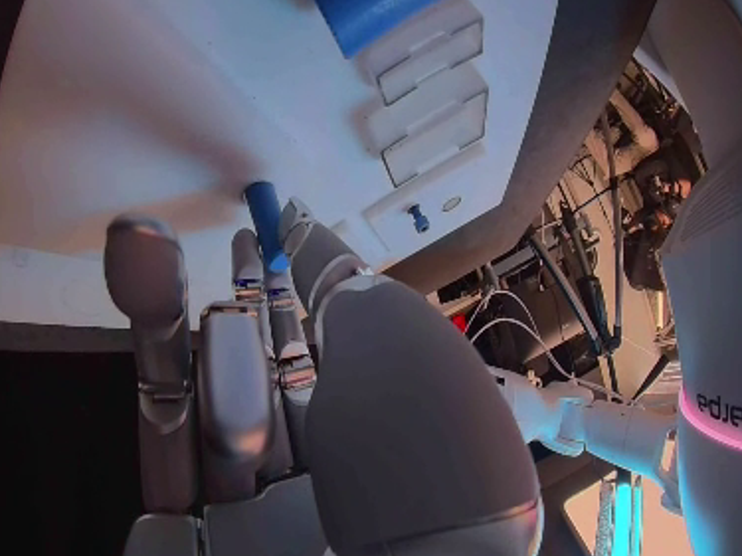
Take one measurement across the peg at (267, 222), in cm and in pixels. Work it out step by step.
True span: about 4.4 cm
Opposite edges: (256, 182), (281, 271)
Span in pixels = sqrt((281 - 256)^2 + (271 - 182)^2) = 92 px
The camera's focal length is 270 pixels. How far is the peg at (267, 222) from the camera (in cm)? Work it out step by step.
Distance from the camera = focal length * true span / span in pixels = 270 * 4.4 / 92 = 12.9 cm
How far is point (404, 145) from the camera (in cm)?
13.5
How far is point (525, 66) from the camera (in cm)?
12.0
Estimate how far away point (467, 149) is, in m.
0.183
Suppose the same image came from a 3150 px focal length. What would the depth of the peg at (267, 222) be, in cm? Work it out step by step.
Distance from the camera = focal length * true span / span in pixels = 3150 * 4.4 / 92 = 150.7 cm
